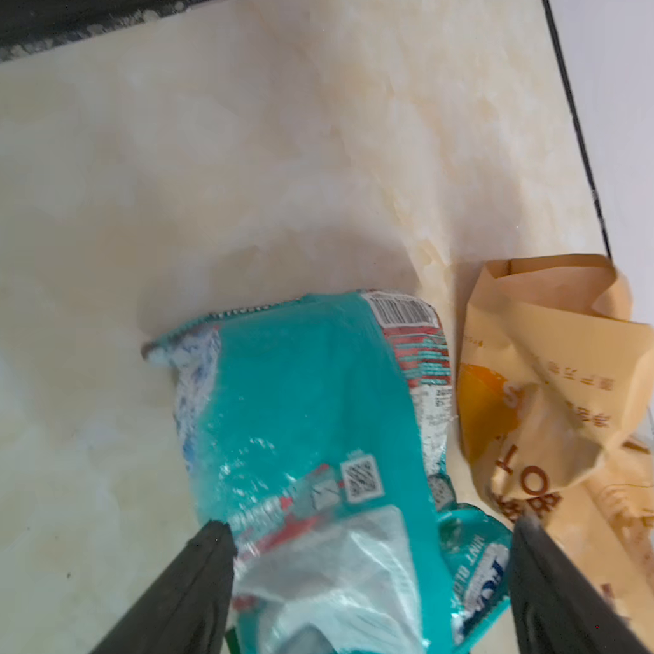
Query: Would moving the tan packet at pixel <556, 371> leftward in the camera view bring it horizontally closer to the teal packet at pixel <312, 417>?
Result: yes
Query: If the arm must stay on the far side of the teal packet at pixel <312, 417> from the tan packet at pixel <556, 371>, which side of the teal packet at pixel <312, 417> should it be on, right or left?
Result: left
